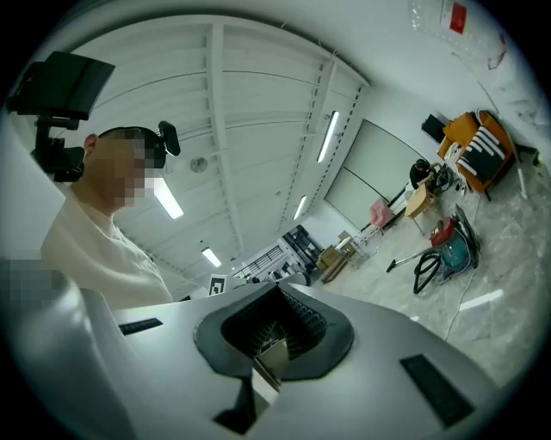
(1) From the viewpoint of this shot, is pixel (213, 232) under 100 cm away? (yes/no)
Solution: no
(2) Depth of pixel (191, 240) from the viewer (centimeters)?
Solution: 247.7 cm
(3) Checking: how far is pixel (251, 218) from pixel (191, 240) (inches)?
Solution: 61.8 in
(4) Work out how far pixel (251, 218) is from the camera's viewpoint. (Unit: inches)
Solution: 134.7 in
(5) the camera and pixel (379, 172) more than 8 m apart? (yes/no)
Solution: no
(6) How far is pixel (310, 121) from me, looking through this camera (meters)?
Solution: 2.193 m
